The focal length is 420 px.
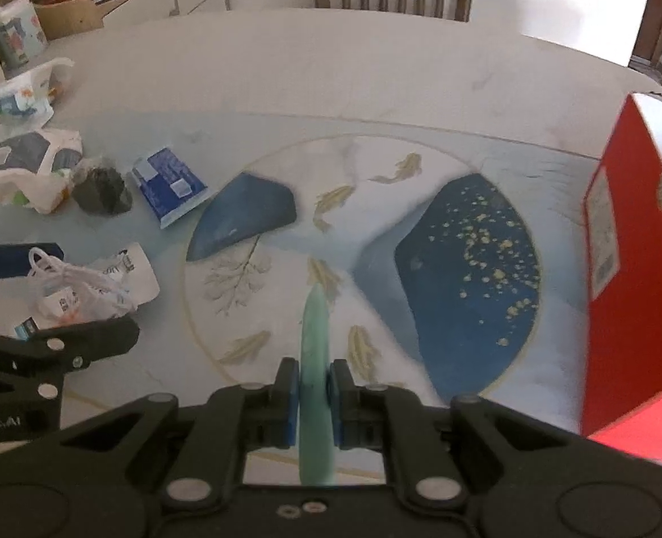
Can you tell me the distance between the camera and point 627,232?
20.8cm

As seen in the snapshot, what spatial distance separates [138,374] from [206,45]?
45.4cm

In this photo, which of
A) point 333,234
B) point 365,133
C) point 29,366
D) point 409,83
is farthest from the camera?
point 409,83

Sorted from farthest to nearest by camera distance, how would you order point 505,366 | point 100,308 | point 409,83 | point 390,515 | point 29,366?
point 409,83 > point 505,366 > point 100,308 > point 29,366 > point 390,515

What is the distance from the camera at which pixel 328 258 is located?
0.915 feet

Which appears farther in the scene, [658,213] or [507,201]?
[507,201]

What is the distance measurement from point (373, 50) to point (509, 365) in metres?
0.396

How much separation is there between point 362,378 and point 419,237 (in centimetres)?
10.9

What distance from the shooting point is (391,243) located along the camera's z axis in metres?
0.285

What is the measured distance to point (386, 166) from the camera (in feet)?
1.088

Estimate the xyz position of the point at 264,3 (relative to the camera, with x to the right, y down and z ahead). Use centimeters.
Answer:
(-20.1, -83.0, 112.2)

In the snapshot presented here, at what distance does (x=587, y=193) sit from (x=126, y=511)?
35.4 cm

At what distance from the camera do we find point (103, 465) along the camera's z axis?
5.8 centimetres

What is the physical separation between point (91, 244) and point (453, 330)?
10.71 inches

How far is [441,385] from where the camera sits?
8.84 inches

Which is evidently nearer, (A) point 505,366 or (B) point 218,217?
(A) point 505,366

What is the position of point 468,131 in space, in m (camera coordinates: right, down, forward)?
(0.126, -0.125, 0.359)

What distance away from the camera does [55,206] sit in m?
0.308

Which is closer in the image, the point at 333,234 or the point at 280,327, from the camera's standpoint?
the point at 280,327

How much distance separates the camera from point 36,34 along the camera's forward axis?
568 mm

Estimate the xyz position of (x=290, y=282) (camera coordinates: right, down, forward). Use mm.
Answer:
(-25, 9, 269)

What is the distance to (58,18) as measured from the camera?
0.597 m

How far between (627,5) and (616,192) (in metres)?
1.170
